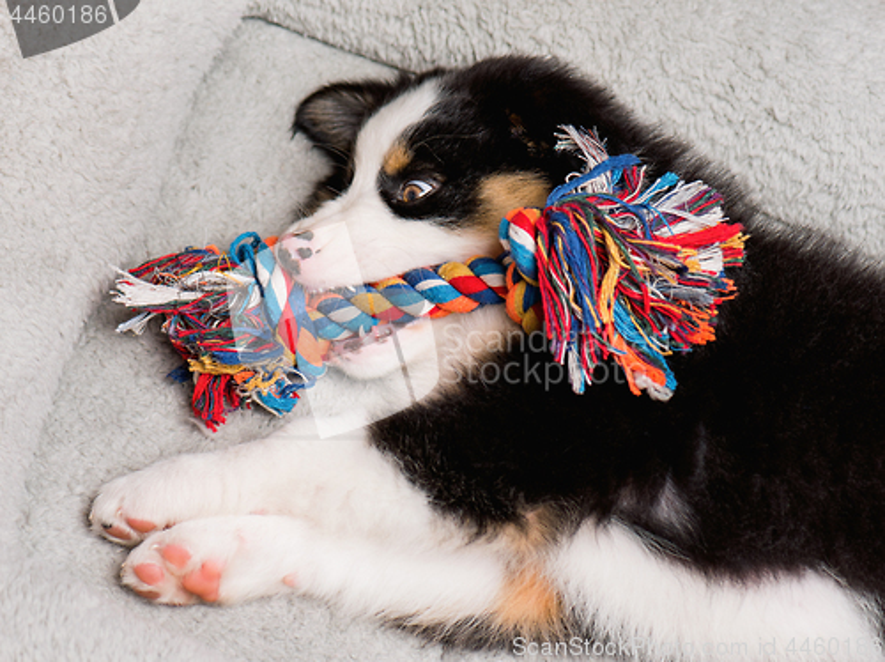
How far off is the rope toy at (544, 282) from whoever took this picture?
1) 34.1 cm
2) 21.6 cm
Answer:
1)
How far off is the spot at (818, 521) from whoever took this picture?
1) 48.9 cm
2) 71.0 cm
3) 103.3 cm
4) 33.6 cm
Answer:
4)
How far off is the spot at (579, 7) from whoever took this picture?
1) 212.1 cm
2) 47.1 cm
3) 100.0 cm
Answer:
2)
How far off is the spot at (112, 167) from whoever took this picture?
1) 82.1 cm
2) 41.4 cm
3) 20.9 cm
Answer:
2)
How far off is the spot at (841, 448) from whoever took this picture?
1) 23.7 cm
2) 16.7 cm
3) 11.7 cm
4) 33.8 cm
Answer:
4)
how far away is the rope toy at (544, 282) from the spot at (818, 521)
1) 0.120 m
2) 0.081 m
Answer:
1)
